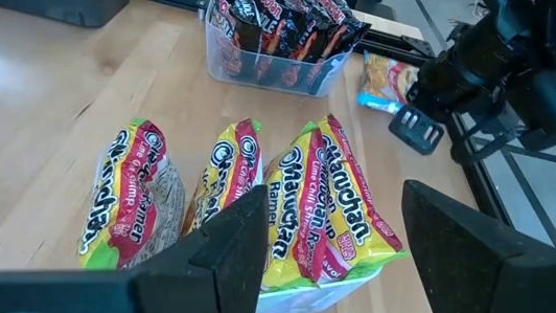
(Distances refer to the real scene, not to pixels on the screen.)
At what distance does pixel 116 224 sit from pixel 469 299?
0.563 ft

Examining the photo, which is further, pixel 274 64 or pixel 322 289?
pixel 274 64

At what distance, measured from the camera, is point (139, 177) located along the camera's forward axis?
0.700 feet

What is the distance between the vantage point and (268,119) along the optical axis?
443 millimetres

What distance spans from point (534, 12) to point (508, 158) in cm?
245.7

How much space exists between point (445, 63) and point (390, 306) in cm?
24.7

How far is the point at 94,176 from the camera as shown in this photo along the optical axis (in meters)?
0.34

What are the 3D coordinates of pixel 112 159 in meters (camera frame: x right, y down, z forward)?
(-0.102, 0.002, 0.215)

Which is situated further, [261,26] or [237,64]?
[237,64]

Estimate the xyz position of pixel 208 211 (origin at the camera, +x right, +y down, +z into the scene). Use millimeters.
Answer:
(-43, 35, 218)

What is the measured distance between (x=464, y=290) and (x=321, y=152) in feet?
0.55

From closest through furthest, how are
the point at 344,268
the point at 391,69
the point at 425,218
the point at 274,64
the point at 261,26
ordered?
the point at 425,218 < the point at 344,268 < the point at 261,26 < the point at 274,64 < the point at 391,69

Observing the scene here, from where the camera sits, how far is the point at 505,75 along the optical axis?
0.30 metres

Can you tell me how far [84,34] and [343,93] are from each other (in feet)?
1.25

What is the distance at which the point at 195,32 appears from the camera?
1.796 feet

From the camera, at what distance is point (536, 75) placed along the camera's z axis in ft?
0.89

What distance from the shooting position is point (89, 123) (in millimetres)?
379

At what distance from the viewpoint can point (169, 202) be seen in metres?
0.25

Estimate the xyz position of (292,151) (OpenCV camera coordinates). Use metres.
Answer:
(0.010, -0.004, 0.238)

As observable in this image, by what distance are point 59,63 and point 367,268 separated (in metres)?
0.44

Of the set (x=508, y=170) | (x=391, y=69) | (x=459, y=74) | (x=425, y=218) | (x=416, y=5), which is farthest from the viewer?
(x=416, y=5)

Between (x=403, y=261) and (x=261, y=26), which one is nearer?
(x=403, y=261)

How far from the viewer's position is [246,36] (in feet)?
1.35
